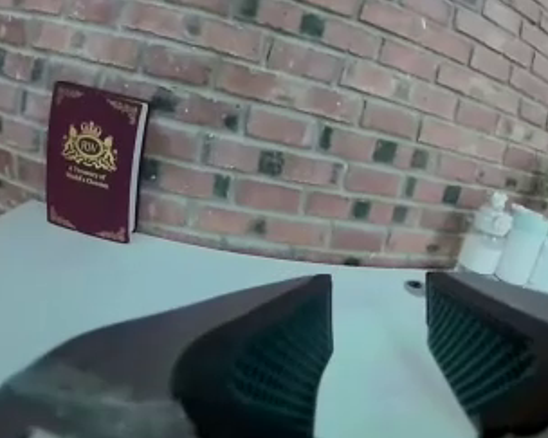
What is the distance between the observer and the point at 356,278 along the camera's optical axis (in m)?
0.487

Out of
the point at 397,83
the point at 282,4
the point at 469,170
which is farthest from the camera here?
the point at 469,170

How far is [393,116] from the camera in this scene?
40.7 centimetres

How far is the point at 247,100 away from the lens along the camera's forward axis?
0.403 meters

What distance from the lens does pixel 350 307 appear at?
0.421 m

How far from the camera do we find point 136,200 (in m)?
0.474

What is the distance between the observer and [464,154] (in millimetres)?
436

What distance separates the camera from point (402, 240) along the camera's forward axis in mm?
514

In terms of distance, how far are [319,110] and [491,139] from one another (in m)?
0.374

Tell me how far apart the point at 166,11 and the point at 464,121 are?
56.2cm

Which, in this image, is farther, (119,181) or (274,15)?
(119,181)

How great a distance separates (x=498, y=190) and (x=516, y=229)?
11.8 centimetres

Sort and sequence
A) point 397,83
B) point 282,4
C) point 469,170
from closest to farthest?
point 282,4 < point 397,83 < point 469,170

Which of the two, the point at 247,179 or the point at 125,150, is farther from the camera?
the point at 247,179

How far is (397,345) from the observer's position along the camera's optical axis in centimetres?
35.6

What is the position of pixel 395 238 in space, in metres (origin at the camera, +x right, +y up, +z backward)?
(0.234, -0.048, -0.512)

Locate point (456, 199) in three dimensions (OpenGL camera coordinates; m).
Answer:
(0.370, 0.023, -0.478)

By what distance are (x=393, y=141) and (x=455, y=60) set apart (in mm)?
201

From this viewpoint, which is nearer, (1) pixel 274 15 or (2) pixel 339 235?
(1) pixel 274 15

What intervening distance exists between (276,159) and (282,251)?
0.170 meters

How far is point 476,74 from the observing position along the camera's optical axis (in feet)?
1.193

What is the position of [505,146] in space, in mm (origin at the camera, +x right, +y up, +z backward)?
(489, 130, -427)

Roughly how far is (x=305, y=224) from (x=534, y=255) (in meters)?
0.468
